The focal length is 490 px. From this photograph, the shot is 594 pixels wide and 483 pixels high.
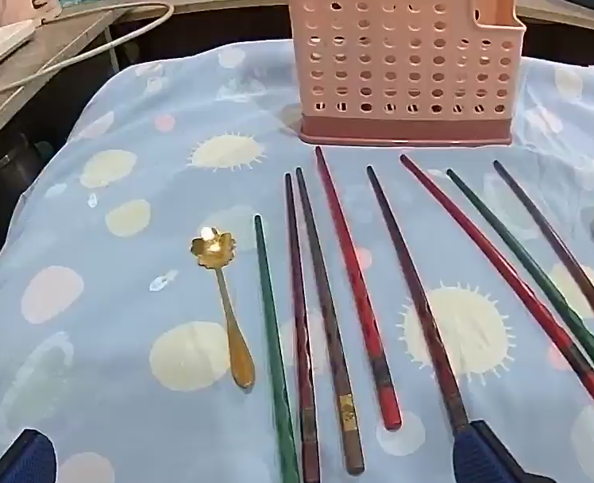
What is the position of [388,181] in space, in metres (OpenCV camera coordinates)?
(0.069, -0.045, 0.361)

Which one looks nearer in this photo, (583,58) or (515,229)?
(515,229)

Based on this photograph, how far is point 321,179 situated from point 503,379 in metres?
0.201

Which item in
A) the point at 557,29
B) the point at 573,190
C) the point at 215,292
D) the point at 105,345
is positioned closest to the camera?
the point at 105,345

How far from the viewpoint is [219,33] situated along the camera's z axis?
81.0 cm

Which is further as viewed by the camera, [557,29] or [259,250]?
[557,29]

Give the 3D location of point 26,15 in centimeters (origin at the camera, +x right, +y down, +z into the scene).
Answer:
(-39.9, -35.7, 60.6)

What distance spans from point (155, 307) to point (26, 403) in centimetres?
9.6

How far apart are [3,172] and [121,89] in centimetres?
23.0

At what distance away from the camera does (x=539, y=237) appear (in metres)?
0.309

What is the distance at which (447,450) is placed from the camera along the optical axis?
20.7 centimetres

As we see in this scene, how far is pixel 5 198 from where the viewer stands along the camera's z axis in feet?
1.948

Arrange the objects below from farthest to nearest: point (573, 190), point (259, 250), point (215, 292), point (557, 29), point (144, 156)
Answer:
1. point (557, 29)
2. point (144, 156)
3. point (573, 190)
4. point (259, 250)
5. point (215, 292)

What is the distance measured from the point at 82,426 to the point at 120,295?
91 millimetres

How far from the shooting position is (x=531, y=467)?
0.639 ft

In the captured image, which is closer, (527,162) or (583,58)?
(527,162)

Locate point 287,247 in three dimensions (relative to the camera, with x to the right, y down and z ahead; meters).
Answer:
(-0.006, 0.004, 0.315)

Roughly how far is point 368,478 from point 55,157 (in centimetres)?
39.8

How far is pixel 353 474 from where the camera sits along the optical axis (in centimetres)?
20.1

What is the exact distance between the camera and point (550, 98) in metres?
0.447

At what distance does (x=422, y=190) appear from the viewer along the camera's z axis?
0.351 meters

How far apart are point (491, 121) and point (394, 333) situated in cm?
22.5

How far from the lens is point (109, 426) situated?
0.221 meters
